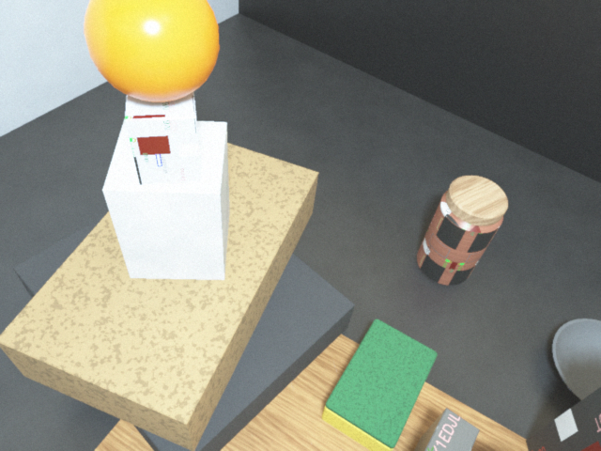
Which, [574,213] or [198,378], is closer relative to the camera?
[198,378]

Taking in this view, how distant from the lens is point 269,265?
404 mm

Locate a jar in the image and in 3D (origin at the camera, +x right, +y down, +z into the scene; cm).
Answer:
[461,229], at (15.3, 0.4, 46.9)

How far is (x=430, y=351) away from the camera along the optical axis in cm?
44.7

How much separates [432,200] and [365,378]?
11.00 inches

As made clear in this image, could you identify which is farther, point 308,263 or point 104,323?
point 308,263

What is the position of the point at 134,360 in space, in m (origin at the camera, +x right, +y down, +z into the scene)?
(-0.115, 0.094, 0.343)

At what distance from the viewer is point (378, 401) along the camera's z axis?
0.41m

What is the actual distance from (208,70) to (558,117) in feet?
1.81

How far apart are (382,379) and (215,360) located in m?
0.16

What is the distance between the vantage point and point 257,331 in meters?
0.43

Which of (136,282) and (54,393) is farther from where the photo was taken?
(54,393)

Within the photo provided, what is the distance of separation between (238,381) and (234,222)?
0.13 m

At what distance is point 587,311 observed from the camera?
21.07 inches

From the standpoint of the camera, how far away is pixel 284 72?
0.78m

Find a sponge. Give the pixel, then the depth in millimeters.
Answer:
[379, 387], 421 millimeters

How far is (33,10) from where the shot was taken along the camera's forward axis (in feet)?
1.91

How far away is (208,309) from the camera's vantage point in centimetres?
37.3

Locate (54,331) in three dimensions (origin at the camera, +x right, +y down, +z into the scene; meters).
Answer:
(-0.175, 0.075, 0.351)
